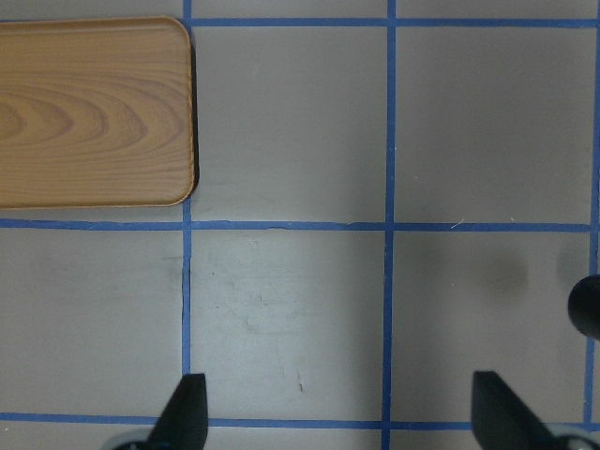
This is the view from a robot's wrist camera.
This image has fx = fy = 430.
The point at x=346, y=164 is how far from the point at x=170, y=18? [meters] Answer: Estimated: 0.266 m.
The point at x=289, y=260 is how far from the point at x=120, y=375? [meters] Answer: Estimated: 0.250 m.
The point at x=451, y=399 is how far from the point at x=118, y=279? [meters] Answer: Estimated: 0.426 m.
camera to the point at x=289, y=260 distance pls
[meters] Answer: I'd say 0.519 m.
